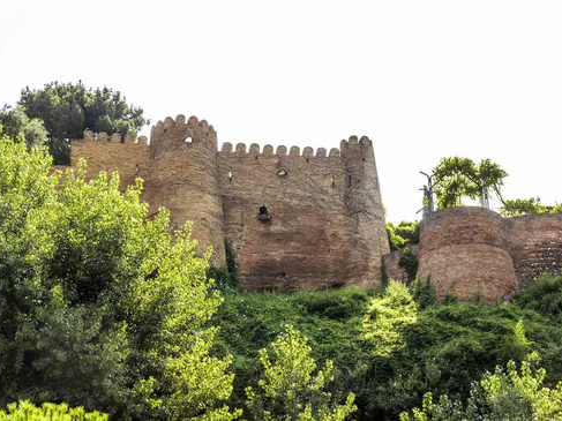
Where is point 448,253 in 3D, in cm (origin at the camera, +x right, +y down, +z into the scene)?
(584, 149, 3080)

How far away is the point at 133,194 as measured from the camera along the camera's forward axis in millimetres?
22199

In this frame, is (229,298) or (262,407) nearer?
(262,407)

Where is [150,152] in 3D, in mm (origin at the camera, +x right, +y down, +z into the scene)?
(-5090, -2253, 34696)

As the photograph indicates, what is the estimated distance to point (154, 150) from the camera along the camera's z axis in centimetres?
3454

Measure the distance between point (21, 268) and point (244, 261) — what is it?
14.9 metres

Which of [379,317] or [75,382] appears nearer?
[75,382]

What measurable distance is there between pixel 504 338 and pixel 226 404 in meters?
8.32

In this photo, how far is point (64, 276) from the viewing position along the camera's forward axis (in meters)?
20.2

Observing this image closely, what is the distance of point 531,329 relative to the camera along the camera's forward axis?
26.5 metres

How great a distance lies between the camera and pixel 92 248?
20.4m

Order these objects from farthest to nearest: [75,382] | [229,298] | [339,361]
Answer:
[229,298]
[339,361]
[75,382]

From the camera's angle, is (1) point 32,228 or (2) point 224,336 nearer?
(1) point 32,228

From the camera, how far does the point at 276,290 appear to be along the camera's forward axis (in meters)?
32.9

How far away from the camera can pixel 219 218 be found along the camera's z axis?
33.2 meters

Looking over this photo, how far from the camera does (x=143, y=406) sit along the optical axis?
19263 mm

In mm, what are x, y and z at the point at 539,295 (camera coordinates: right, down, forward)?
(8706, 2877, 29684)

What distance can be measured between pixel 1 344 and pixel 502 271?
1813cm

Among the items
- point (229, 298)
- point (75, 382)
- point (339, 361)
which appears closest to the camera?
point (75, 382)

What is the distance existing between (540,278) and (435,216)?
4.24 metres

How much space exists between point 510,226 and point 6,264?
1972 centimetres

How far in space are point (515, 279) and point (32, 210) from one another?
57.8 feet

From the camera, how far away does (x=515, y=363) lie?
24102 millimetres
